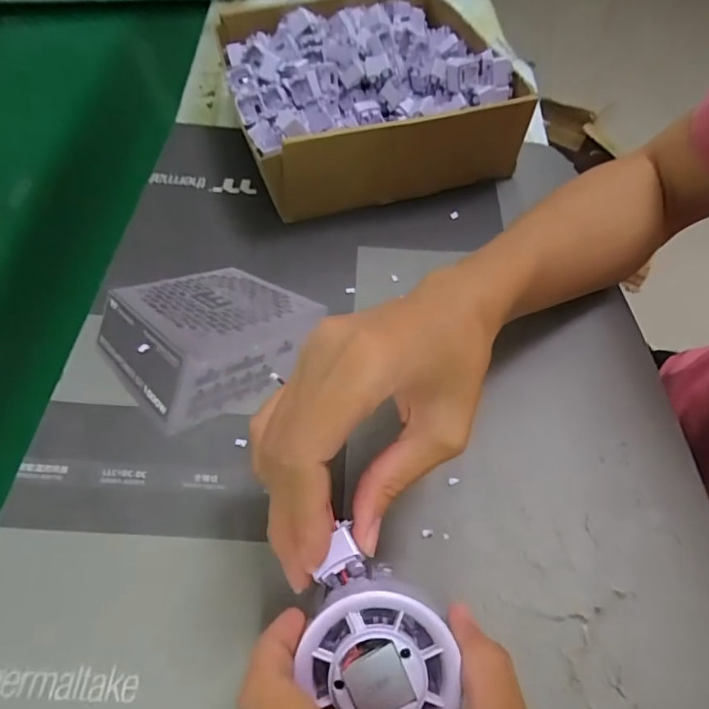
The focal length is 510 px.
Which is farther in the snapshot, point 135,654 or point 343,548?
point 135,654

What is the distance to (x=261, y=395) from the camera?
0.306 m

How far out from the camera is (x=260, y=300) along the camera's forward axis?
1.129 feet

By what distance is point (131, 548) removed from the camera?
251mm

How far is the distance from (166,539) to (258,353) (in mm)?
118

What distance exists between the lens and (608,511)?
0.867 feet

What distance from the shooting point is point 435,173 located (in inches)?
15.54

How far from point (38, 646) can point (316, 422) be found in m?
0.170

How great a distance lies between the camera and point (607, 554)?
25.0cm

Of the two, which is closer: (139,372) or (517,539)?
(517,539)

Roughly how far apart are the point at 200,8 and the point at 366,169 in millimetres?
448

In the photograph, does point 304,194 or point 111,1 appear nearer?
point 304,194

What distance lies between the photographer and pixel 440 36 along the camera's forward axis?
43.3 cm

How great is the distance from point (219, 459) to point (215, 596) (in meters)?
0.070

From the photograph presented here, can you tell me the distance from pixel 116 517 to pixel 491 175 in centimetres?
35.9

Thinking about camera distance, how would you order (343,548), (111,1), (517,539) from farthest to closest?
(111,1) > (517,539) > (343,548)

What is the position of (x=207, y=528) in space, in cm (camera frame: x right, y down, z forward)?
(-7.4, 8.7, 25.9)

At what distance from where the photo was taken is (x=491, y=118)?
0.367 m

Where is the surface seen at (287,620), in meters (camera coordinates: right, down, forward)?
(-0.025, 0.101, 0.195)

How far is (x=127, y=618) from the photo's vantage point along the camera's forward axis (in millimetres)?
233

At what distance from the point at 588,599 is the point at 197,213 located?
1.211 ft

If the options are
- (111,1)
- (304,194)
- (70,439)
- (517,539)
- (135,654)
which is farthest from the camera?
(111,1)

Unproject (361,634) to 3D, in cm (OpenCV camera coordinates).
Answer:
(0.2, 9.7, 17.7)
